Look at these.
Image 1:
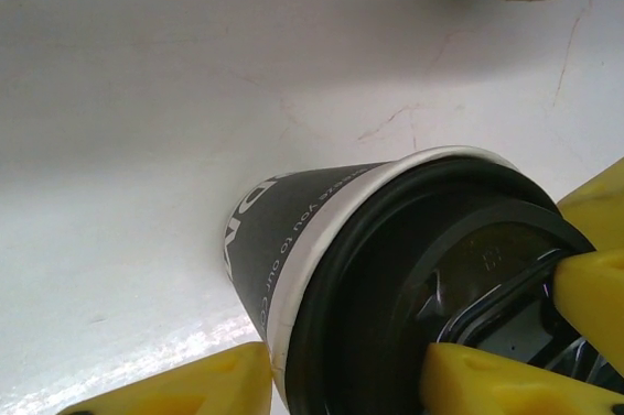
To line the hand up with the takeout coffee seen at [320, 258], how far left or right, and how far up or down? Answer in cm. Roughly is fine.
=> In the plane normal to the approach direction, the tool must move to align with the takeout coffee seen at [320, 258] by 1cm to the left and 2cm up.
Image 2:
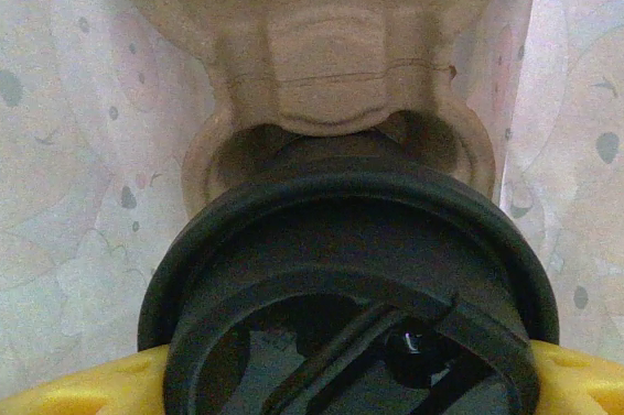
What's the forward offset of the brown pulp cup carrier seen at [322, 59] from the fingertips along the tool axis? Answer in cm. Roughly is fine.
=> In the pointing direction, the distance still to close between the jaws and the brown pulp cup carrier seen at [322, 59] is 6cm.
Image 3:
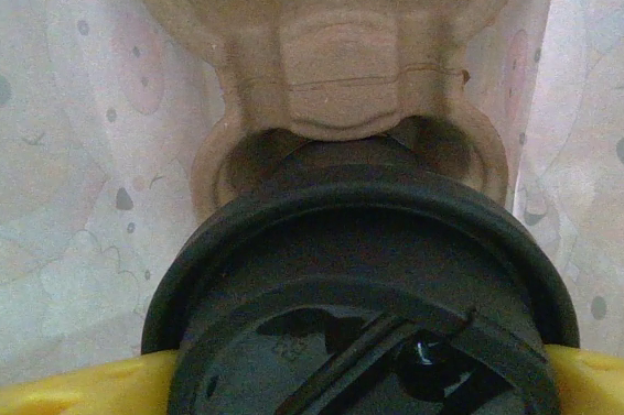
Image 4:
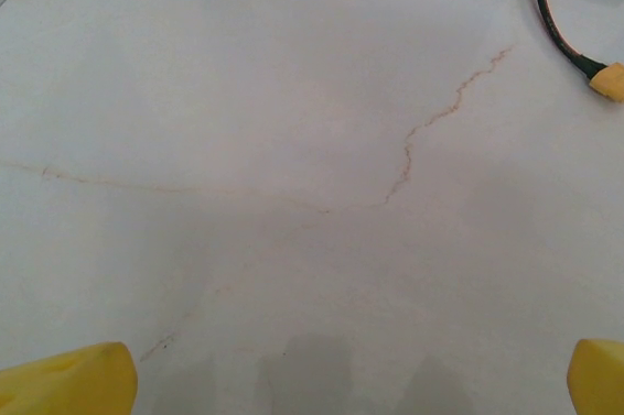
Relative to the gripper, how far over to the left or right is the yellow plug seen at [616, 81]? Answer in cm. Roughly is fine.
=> Taken left-right from the claw, the yellow plug seen at [616, 81] is located 11cm to the right.
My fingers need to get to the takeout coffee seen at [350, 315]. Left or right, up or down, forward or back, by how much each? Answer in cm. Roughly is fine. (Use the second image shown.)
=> I can touch the takeout coffee seen at [350, 315] with my fingertips by moving 0cm to the left, 2cm up and 1cm back.
